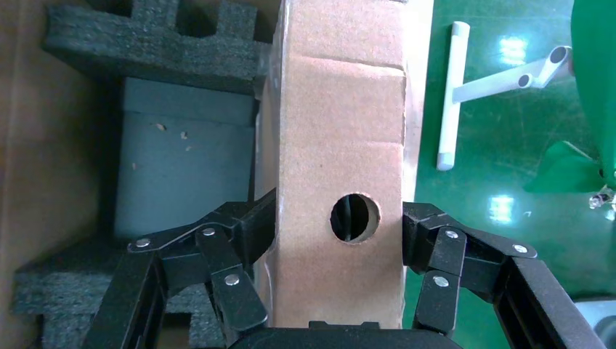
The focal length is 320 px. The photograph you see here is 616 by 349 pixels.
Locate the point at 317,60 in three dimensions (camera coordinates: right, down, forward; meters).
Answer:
(0.003, -0.045, 0.121)

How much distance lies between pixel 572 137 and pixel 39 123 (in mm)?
1745

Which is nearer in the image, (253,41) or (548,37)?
(253,41)

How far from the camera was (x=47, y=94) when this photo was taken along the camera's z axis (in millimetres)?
313

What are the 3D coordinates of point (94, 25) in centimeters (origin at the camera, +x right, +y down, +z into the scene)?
(-20.4, -14.4, 29.6)

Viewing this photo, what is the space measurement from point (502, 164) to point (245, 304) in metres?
1.459

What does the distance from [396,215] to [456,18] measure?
131.1cm

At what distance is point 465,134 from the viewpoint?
4.038 ft

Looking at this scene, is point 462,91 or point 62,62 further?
point 462,91

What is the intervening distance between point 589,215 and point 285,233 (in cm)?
184.5

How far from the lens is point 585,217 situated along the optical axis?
1.432 m

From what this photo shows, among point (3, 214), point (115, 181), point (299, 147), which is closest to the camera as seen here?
point (299, 147)

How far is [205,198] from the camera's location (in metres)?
0.423

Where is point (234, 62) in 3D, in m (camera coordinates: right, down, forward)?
(-0.079, -0.119, 0.327)

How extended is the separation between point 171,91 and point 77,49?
102mm

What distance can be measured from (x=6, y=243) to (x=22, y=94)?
13.3 cm

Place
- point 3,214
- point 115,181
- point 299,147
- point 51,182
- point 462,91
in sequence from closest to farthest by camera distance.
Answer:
point 299,147 < point 3,214 < point 51,182 < point 115,181 < point 462,91

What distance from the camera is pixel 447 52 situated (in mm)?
1174

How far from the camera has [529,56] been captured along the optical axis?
1.257m

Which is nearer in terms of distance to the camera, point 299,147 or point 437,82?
point 299,147

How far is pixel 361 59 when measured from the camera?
0.124 m

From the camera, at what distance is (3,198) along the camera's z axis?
27.0cm

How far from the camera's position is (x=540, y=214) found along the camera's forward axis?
1.376 metres
